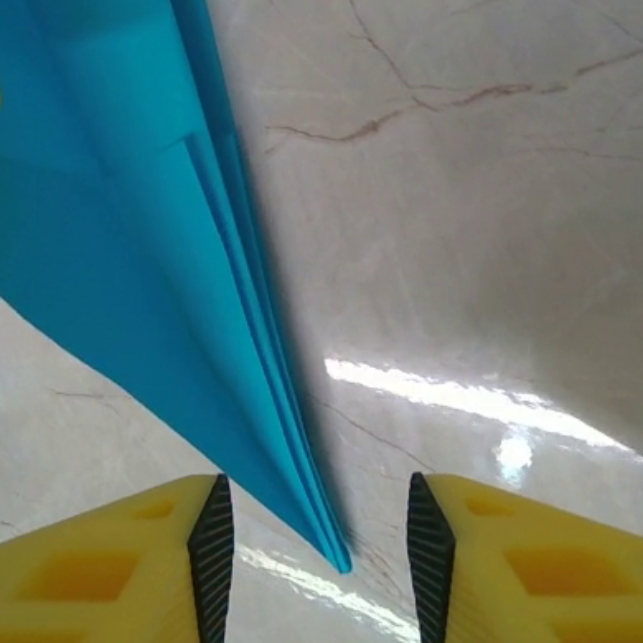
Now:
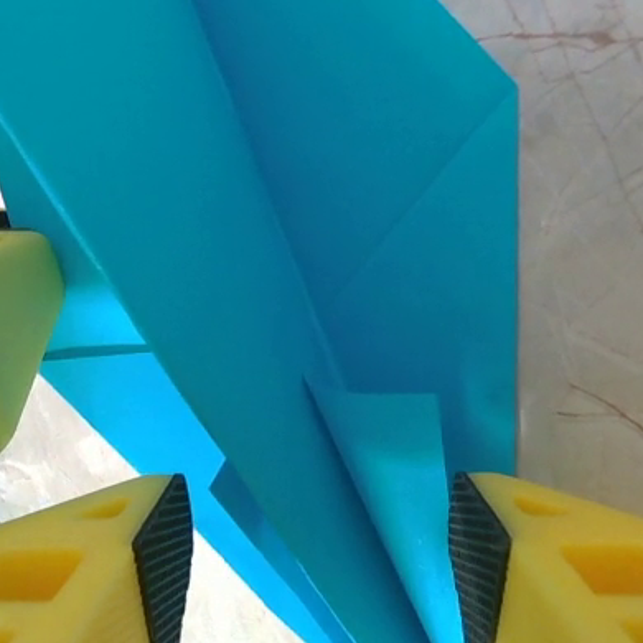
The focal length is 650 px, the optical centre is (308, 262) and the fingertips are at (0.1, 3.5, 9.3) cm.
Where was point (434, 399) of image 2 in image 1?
[185, 148]
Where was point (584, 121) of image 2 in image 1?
out of view
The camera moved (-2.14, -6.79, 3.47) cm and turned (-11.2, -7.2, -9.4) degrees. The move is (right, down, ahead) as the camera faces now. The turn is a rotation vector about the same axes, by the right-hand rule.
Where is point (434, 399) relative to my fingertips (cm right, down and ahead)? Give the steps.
Match in image 1: (185, 148)
Lens distortion: small
With the camera's turn undone = (185, 148) rotated by (11.2, 7.2, 9.4) degrees = (295, 1)
Parallax in y = 1 - 399 = -398 px
Pixels from centre = 1 - 262 = -261 px
Depth = (focal length · move down - pixels from centre · move ahead) / parallax = (650 · (-6.79) - (-261) · 3.47) / (-398) = (-4413.5 - (-905.67)) / (-398) = -3507.83 / (-398) = 8.8 cm
Right of the camera = (x - centre x) · depth / focal length = (434 - 308) · 8.8 / 650 = 1.7 cm
Down from the camera = (y - centre y) · depth / focal length = (399 - 262) · 8.8 / 650 = 1.9 cm
From the fingertips = (right, down, depth) - fingertips = (1.7, 1.9, 8.8) - (0.1, 3.5, 9.3) = (1.6, -1.6, -0.5) cm
Between the fingers? maybe
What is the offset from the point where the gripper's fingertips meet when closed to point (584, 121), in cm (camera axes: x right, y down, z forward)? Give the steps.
Match in image 1: out of view, so can't triangulate
Depth ≈ 7.7 cm
Right of the camera = (x - centre x) · depth / focal length = (584 - 308) · 7.7 / 650 = 3.3 cm
Down from the camera = (y - centre y) · depth / focal length = (121 - 262) · 7.7 / 650 = -1.7 cm
From the fingertips = (right, down, depth) - fingertips = (3.3, -1.7, 7.7) - (0.1, 3.5, 9.3) = (3.2, -5.2, -1.6) cm
Between the fingers? no
